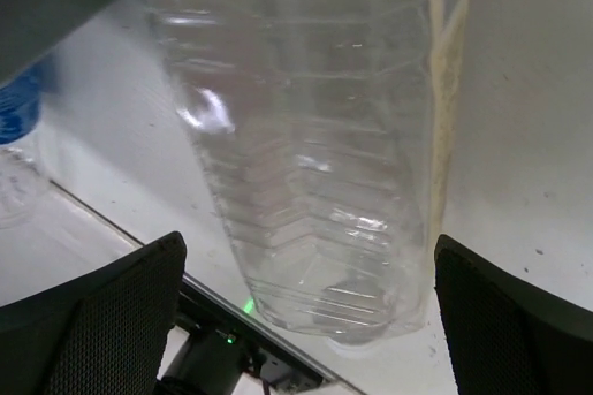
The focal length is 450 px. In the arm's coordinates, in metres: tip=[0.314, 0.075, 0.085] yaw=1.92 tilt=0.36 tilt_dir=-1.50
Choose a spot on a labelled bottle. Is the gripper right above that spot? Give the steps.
Labelled bottle: at (2, 181)
Where the gripper would land: (368, 121)
Gap right in the image ≈ -0.267 m
Gap up in the image ≈ -0.109 m
Image right, in the arm's axes = (cos(yaw), sin(yaw)) = (cos(1.92), sin(1.92)) = (-0.342, 0.940)
Image up, in the arm's axes = (-sin(yaw), cos(yaw)) = (-0.940, -0.342)
Move = gap right · image right + gap up · image up = -0.267 · (-0.342, 0.940) + (-0.109) · (-0.940, -0.342) = (0.194, -0.214) m
Goal = tip + move = (0.314, 0.075) + (0.194, -0.214) = (0.508, -0.139) m
Length of the move = √(0.194² + (-0.214)²) = 0.289 m
Lined up (within 0.02 m)? 0.289 ≥ 0.02, so no
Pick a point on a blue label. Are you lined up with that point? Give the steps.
Blue label: at (8, 114)
Where the gripper would land: (368, 121)
Gap right in the image ≈ -0.196 m
Gap up in the image ≈ -0.026 m
Image right, in the arm's axes = (cos(yaw), sin(yaw)) = (cos(1.92), sin(1.92)) = (-0.342, 0.940)
Image up, in the arm's axes = (-sin(yaw), cos(yaw)) = (-0.940, -0.342)
Move = gap right · image right + gap up · image up = -0.196 · (-0.342, 0.940) + (-0.026) · (-0.940, -0.342) = (0.091, -0.175) m
Goal = tip + move = (0.314, 0.075) + (0.091, -0.175) = (0.405, -0.100) m
Length of the move = √(0.091² + (-0.175)²) = 0.197 m
Lined up (within 0.02 m)? 0.197 ≥ 0.02, so no
